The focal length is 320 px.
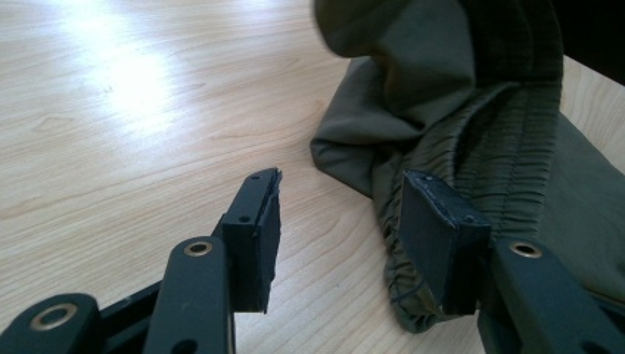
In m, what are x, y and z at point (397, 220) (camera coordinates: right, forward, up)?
(0.049, 0.185, -0.025)

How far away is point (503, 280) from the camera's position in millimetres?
63

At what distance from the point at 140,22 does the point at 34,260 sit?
23.4cm

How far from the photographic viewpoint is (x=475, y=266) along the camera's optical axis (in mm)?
74

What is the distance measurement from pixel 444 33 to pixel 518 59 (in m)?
0.042

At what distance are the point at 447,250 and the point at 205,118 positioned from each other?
19.7 centimetres

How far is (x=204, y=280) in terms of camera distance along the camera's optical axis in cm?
6.0

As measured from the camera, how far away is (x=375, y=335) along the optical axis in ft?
0.510

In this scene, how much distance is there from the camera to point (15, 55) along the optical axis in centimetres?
23.0

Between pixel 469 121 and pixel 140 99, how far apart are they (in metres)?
0.216

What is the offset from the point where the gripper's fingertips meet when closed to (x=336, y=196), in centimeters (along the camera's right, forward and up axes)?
(0.6, 9.3, -0.5)

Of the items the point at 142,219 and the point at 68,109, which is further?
the point at 68,109

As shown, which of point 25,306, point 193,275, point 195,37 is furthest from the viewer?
point 195,37

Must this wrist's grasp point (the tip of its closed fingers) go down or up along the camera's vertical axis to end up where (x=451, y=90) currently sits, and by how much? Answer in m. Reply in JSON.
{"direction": "up", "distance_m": 0.055}

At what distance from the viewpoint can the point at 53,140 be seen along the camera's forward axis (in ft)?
0.621

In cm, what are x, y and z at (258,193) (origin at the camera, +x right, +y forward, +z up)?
(-1.5, 8.8, -0.5)

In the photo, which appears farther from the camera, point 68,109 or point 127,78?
point 127,78

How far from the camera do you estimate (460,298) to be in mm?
76

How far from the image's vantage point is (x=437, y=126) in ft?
0.597

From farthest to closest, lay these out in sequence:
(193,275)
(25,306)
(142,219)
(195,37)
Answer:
(195,37) > (142,219) > (25,306) > (193,275)

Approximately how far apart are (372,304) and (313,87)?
187 millimetres

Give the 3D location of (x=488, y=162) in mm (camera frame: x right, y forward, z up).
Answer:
(91, 165, 7)

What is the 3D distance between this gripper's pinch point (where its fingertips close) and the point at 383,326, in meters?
0.085

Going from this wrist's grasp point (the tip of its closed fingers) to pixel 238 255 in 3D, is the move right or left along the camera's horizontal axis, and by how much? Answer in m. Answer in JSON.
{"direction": "left", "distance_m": 0.027}

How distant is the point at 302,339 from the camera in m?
0.147

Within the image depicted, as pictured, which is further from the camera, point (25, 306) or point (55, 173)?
point (55, 173)

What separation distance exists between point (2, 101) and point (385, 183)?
247 mm
